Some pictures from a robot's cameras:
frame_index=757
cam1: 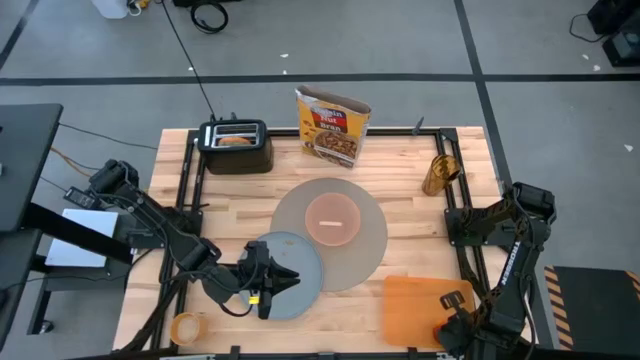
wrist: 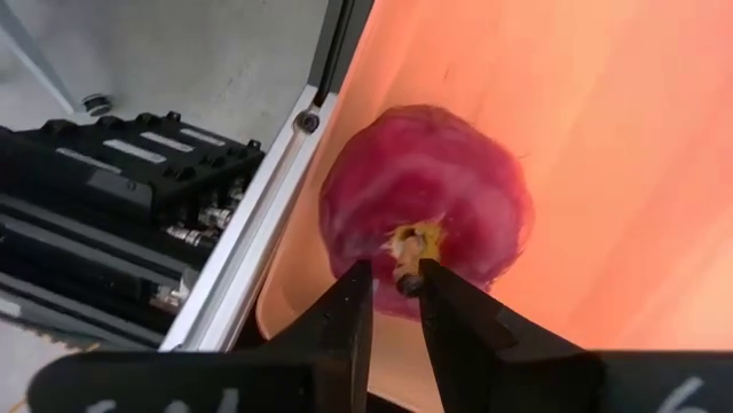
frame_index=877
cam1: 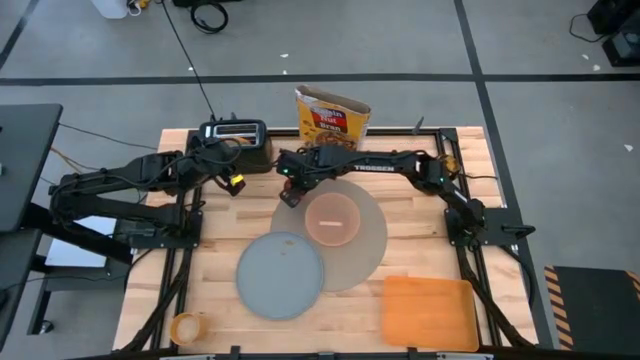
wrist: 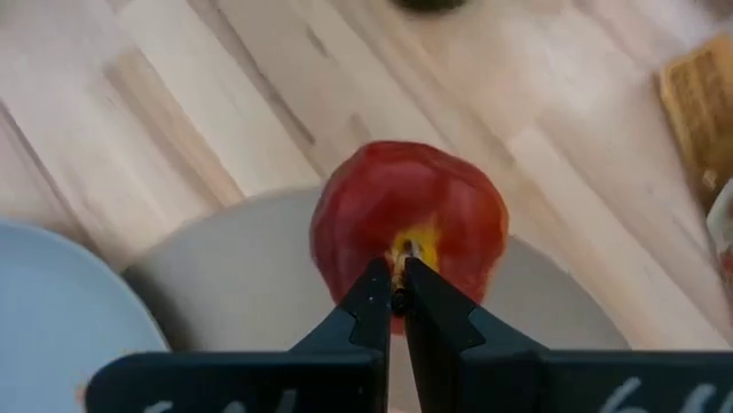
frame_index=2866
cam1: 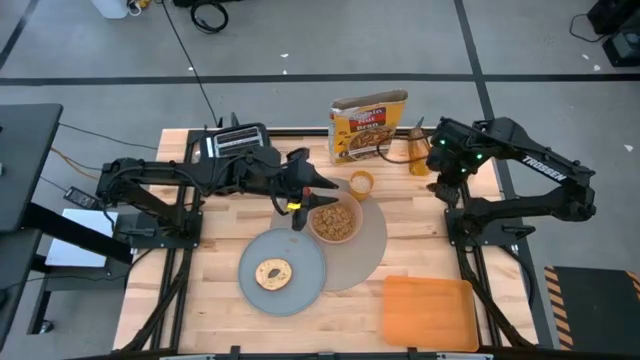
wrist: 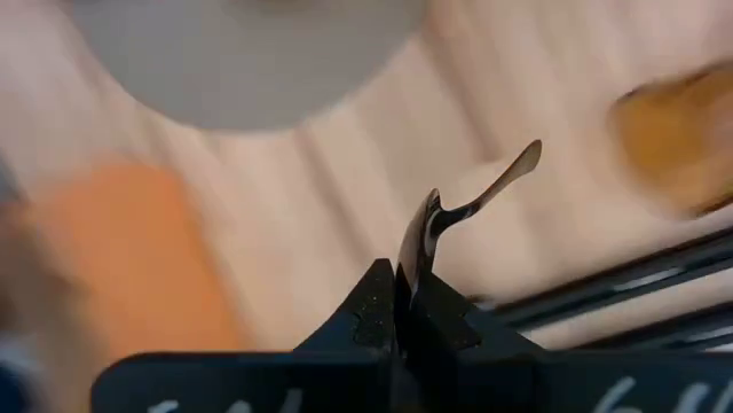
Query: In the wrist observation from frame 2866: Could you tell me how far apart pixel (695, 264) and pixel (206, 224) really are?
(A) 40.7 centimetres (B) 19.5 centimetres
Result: A
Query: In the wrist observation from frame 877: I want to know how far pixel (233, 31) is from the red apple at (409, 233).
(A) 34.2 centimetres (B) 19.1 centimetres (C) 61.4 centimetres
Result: B
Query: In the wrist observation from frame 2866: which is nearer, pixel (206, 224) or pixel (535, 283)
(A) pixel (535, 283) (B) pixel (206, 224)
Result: A
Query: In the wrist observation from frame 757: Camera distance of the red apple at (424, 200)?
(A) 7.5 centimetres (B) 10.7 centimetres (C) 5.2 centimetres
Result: B
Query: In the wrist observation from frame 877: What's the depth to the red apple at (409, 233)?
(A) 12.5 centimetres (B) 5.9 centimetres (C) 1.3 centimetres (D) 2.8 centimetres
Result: A
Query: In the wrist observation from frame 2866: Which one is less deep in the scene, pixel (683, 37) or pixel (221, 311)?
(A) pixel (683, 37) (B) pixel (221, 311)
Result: A
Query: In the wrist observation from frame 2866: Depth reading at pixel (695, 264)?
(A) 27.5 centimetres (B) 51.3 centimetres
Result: A
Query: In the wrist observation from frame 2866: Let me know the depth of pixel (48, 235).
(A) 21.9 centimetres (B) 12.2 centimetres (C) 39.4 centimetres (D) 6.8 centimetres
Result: C
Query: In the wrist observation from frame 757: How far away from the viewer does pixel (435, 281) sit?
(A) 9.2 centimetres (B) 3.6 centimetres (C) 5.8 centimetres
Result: A
